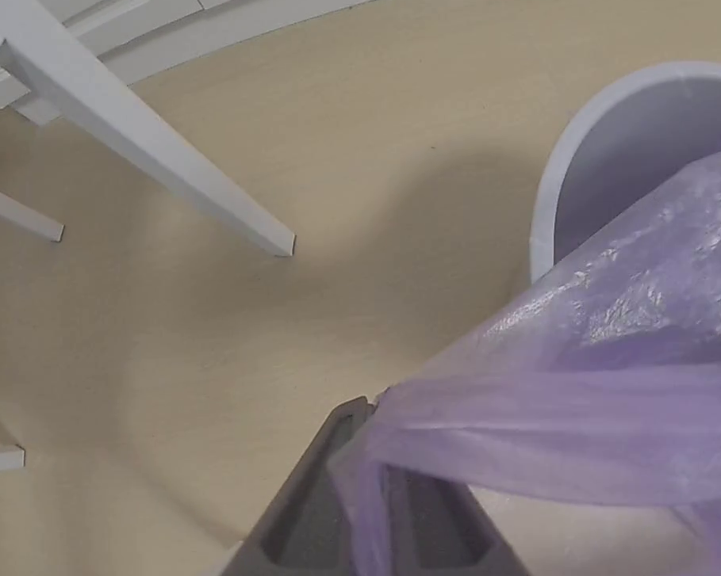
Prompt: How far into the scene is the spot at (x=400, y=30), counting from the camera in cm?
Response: 47.4 cm

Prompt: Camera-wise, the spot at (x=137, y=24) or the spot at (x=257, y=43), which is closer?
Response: the spot at (x=137, y=24)

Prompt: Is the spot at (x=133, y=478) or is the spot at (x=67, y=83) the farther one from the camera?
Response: the spot at (x=133, y=478)

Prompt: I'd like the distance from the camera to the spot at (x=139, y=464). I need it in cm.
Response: 44.2 cm

